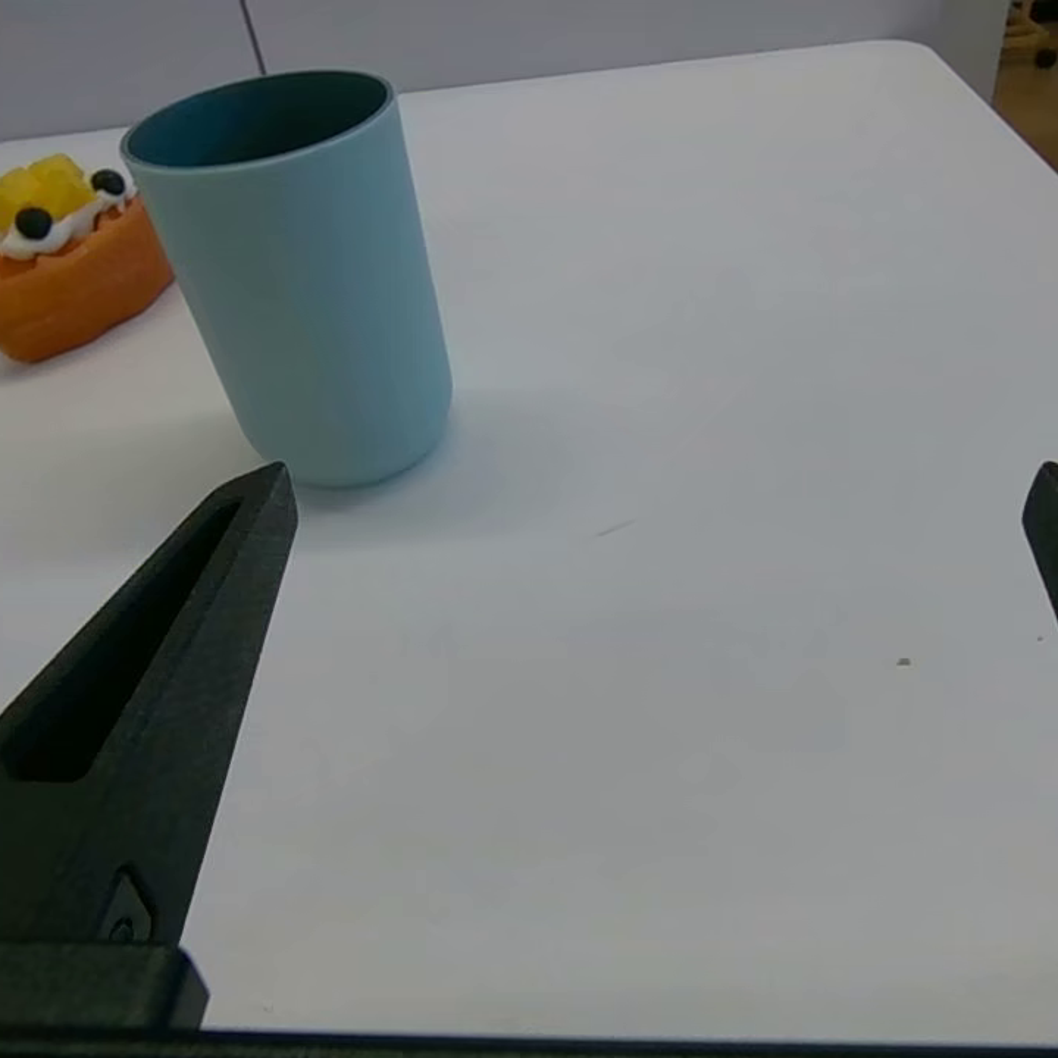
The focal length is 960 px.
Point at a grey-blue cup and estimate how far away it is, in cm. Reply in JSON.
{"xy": [294, 272], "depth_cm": 28.9}
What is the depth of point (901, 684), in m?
0.270
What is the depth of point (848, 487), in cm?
33.3
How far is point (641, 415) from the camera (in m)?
0.374
